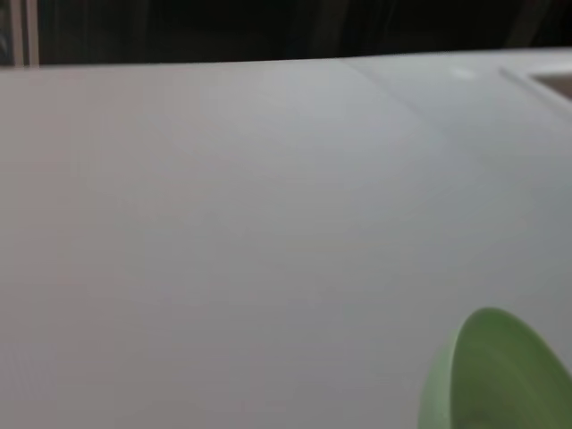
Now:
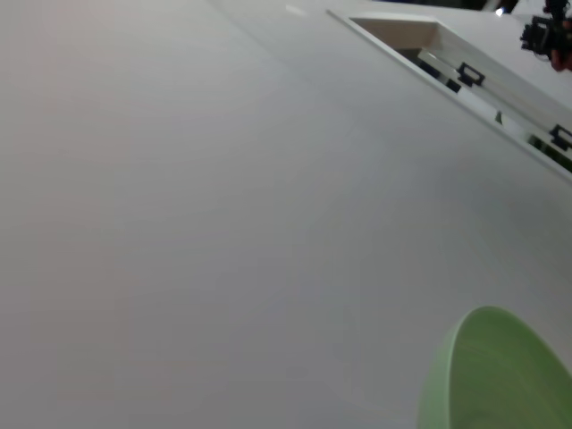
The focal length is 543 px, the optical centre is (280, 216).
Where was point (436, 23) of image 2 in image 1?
out of view
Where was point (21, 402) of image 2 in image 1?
out of view
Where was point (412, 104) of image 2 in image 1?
out of view
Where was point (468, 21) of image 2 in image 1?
out of view
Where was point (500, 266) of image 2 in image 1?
out of view
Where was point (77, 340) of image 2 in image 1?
out of view
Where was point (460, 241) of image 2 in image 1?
out of view
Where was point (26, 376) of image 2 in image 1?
out of view
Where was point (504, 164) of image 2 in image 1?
out of view
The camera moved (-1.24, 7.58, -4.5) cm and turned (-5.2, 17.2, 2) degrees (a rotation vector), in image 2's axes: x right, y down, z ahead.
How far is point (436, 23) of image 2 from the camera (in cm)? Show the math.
Same point in image 1: out of view, so can't triangulate
Depth ≈ 170.4 cm
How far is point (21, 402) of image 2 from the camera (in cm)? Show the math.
Same point in image 1: out of view, so can't triangulate
Depth ≈ 43.2 cm
